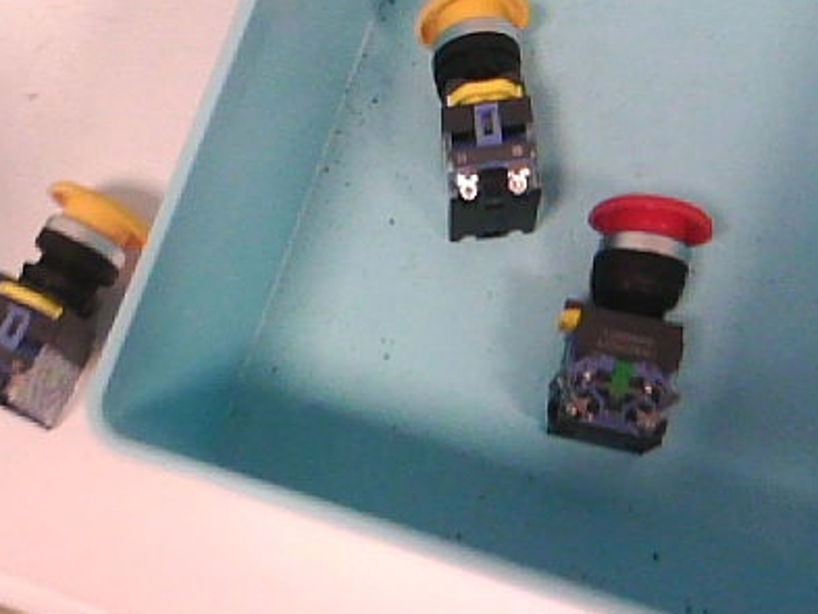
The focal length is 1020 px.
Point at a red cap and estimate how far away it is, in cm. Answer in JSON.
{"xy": [654, 215], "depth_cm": 31.7}
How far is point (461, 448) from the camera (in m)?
0.344
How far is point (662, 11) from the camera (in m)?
0.372
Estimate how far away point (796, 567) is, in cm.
33.0
